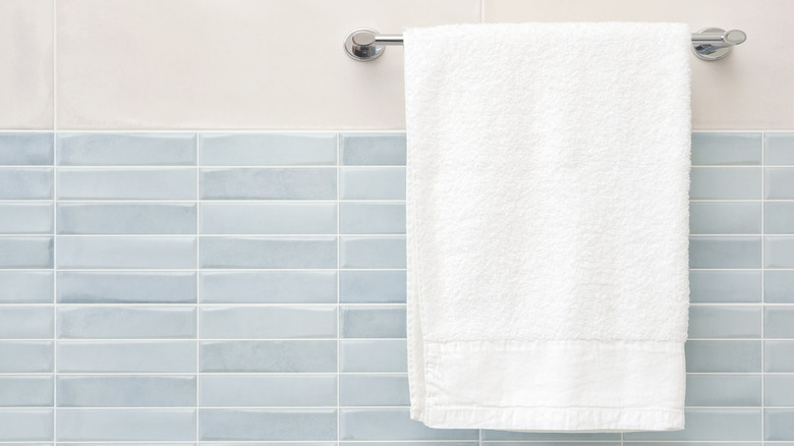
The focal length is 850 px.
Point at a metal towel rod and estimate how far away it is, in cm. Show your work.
Position in the image: (701, 43)
Opposite edges: (347, 43), (744, 40)
Size in the image = sqrt((744 - 347)**2 + (43 - 40)**2) = 397 px
Physical size ~ 58.5 cm
Depth = focal length * physical size / size in the image = 850 * 58.5 / 397 = 125.3 cm
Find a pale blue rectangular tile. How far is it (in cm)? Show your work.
Position in the image: (126, 149)
Opposite edges: (58, 149), (194, 149)
Size in the image = 194 - 58 = 136 px
Physical size ~ 20.9 cm
Depth = focal length * physical size / size in the image = 850 * 20.9 / 136 = 130.6 cm
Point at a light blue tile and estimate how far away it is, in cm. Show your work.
Position in the image: (126, 253)
Opposite edges: (58, 253), (195, 251)
Size in the image = sqrt((195 - 58)**2 + (253 - 251)**2) = 137 px
Physical size ~ 21.1 cm
Depth = focal length * physical size / size in the image = 850 * 21.1 / 137 = 130.9 cm
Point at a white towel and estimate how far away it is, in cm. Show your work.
Position in the image: (549, 225)
Opposite edges: (549, 23), (549, 430)
Size in the image = 430 - 23 = 407 px
Physical size ~ 57.4 cm
Depth = focal length * physical size / size in the image = 850 * 57.4 / 407 = 119.9 cm
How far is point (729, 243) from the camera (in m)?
1.31
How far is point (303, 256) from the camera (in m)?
1.31
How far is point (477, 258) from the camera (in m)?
1.20
